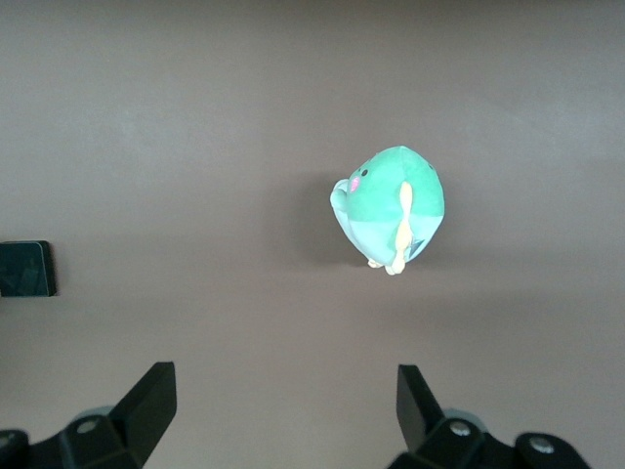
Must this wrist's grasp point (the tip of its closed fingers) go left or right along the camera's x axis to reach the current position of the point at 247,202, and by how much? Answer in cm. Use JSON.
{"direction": "left", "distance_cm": 8.7}

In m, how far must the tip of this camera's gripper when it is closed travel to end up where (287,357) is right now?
0.440

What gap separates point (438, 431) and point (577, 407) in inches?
25.75

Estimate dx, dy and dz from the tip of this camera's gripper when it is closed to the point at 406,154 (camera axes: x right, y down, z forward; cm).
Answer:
(10.5, -14.3, 22.3)

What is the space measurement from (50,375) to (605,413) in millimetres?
879

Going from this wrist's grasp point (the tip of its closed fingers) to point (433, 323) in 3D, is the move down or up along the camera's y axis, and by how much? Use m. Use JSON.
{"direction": "down", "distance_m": 0.074}

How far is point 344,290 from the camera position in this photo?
56.8cm

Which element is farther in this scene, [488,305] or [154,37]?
[488,305]

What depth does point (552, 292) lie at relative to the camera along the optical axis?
0.565 metres

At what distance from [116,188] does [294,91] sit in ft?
0.962

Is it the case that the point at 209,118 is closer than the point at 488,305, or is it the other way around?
the point at 209,118

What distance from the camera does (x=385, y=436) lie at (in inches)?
23.69

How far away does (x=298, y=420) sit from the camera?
0.599 metres

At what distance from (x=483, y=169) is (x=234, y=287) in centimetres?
40.3

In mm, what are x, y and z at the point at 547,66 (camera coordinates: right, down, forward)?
(322, -235, 519)

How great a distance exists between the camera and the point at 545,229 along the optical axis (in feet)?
1.809

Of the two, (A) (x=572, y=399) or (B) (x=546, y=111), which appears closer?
(B) (x=546, y=111)

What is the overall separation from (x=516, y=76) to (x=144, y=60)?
51.9 cm

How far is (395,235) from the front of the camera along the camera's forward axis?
0.377 metres

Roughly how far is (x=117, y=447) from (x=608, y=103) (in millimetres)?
675

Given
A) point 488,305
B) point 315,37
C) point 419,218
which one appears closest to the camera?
point 419,218

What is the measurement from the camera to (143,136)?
21.16 inches

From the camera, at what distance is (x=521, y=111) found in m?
0.528

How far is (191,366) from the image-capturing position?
58.8 centimetres

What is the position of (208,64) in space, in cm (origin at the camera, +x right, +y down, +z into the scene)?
(-14.8, -23.8, 52.3)

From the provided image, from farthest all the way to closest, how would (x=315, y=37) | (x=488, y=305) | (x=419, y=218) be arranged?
(x=488, y=305)
(x=315, y=37)
(x=419, y=218)

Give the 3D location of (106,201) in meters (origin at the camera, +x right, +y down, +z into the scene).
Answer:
(-0.306, -0.050, 0.552)
